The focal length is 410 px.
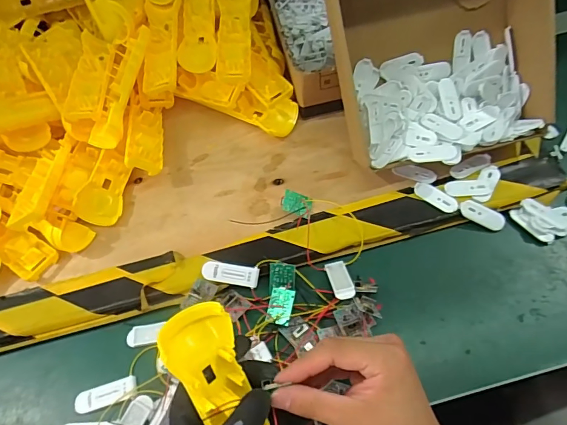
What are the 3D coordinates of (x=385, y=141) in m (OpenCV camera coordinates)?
(0.113, -0.078, 0.461)

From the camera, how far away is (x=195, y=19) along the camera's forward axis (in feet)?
1.826

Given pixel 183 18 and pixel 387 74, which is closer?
pixel 387 74

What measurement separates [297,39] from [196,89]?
0.488 feet

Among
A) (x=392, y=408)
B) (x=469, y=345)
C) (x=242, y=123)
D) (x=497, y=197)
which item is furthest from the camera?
(x=242, y=123)

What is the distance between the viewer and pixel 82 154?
0.520 metres

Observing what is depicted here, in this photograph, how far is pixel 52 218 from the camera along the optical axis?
1.605 ft

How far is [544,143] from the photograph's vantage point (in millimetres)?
494

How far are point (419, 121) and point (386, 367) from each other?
0.950 feet

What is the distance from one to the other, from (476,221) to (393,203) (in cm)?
9.0

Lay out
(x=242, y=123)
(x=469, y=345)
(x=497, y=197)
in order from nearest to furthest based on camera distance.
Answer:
1. (x=469, y=345)
2. (x=497, y=197)
3. (x=242, y=123)

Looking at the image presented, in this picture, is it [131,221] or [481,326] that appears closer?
[481,326]

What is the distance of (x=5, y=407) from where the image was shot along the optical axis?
40.8cm

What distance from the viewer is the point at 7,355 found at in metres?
0.436

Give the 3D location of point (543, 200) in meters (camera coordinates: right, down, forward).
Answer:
(0.287, -0.014, 0.458)

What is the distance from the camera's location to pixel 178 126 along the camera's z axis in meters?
0.559

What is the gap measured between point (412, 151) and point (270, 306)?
0.740 ft

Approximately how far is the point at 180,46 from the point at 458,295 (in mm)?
449

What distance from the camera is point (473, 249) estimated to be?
17.36 inches

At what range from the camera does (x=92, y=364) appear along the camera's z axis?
0.423 m

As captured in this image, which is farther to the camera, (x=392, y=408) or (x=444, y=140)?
(x=444, y=140)

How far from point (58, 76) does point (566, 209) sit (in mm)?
622

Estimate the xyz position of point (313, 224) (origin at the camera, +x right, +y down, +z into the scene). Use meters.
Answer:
(0.033, 0.014, 0.458)
